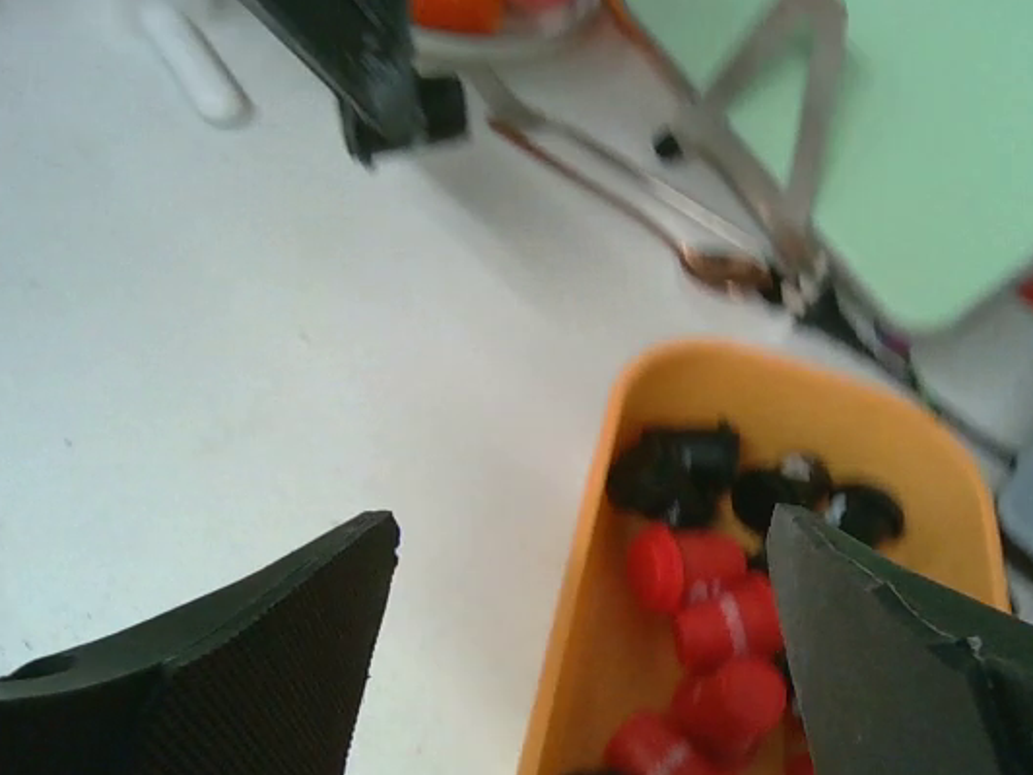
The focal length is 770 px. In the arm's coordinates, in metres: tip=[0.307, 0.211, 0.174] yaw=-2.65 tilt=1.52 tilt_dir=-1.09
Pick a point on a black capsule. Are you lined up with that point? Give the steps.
Black capsule: pixel (863, 511)
Going straight down, the gripper lands at: (481, 750)
Error right in the image ≈ 0.157 m
Error up in the image ≈ 0.101 m
Image right, in the arm's axes = (cos(yaw), sin(yaw)) = (cos(-2.65), sin(-2.65)) = (-0.882, -0.472)
Image up, in the arm's axes = (-sin(yaw), cos(yaw)) = (0.472, -0.882)
Move = error right · image right + error up · image up = 0.157 · (-0.882, -0.472) + 0.101 · (0.472, -0.882) = (-0.091, -0.163) m
New position = tip + move = (0.307, 0.211) + (-0.091, -0.163) = (0.216, 0.048) m
Length of the move = √((-0.091)² + (-0.163)²) = 0.187 m
Lined up (within 0.02 m)? 0.187 ≥ 0.02, so no
